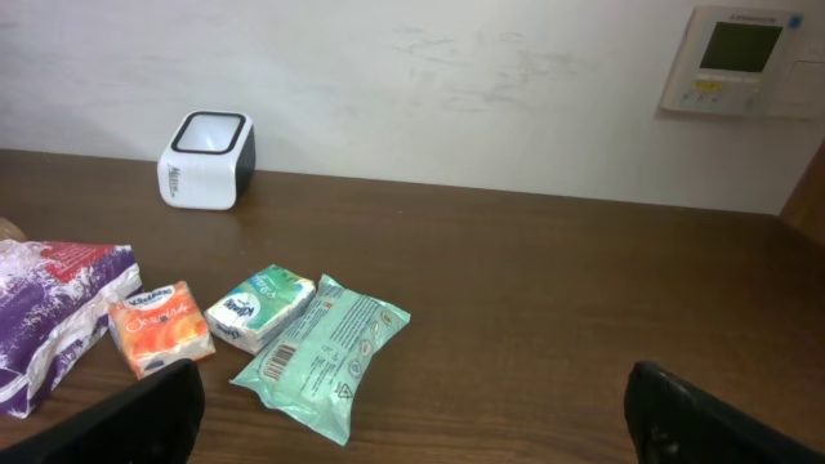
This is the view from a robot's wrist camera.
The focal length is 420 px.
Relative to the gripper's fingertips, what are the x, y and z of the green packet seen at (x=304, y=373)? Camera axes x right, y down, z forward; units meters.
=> (-0.065, 0.055, 0.168)
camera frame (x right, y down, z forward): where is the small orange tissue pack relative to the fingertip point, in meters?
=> (-0.173, 0.039, 0.196)
